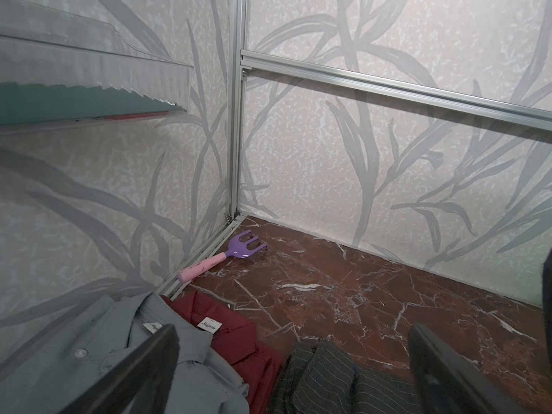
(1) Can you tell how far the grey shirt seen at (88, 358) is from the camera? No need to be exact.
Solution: 11 in
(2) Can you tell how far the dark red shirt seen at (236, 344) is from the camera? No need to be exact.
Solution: 15 in
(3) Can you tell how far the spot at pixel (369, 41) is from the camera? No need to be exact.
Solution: 19 in
